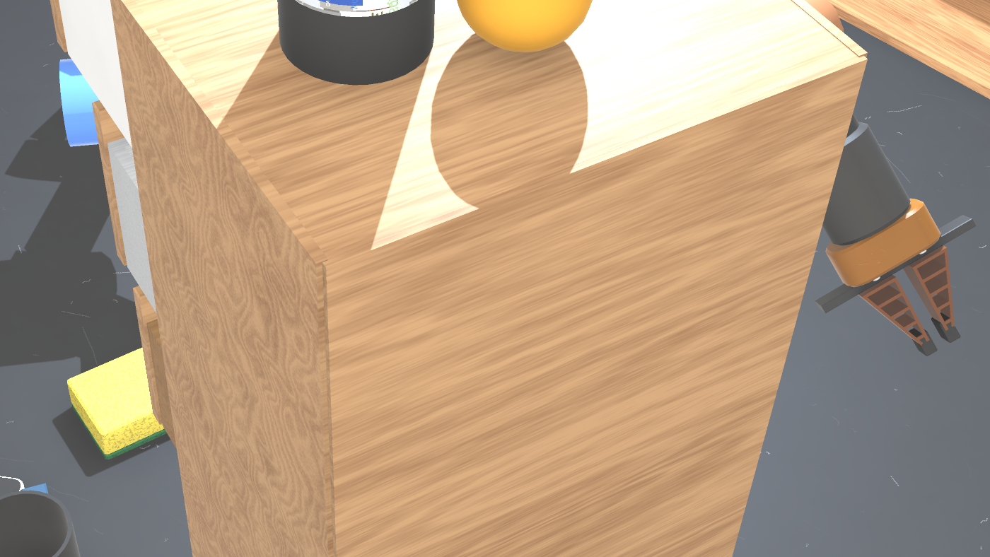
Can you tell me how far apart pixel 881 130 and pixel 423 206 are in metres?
1.049

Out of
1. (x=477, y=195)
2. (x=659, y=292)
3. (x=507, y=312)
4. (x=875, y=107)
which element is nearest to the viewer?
(x=477, y=195)

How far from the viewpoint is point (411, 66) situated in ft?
2.533

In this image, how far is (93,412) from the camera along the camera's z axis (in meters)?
1.302

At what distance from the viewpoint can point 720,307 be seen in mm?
879

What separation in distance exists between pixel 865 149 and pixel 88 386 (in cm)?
66.9

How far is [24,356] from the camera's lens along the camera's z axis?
54.55 inches

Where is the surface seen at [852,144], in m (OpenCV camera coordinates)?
(0.225, -0.084, 1.009)

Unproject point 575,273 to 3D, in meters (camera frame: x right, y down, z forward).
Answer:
(0.039, -0.003, 0.782)

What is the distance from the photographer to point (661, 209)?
78.7 centimetres

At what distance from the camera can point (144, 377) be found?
1330 mm

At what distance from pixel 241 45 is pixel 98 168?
819mm

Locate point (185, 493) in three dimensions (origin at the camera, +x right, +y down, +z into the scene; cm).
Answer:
(-21.5, 14.9, 111.2)

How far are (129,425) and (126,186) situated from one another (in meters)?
0.369

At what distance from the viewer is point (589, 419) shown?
0.881 metres

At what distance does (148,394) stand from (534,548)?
1.603 feet

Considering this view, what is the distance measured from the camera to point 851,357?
1.434 meters

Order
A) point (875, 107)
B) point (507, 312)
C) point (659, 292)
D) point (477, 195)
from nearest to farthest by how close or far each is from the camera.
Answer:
point (477, 195), point (507, 312), point (659, 292), point (875, 107)

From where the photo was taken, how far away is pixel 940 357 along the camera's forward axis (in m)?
1.439

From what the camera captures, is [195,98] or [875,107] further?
[875,107]

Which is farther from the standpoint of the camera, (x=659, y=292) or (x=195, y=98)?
(x=659, y=292)

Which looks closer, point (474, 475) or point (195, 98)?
point (195, 98)

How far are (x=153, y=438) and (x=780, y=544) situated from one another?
1.705 ft
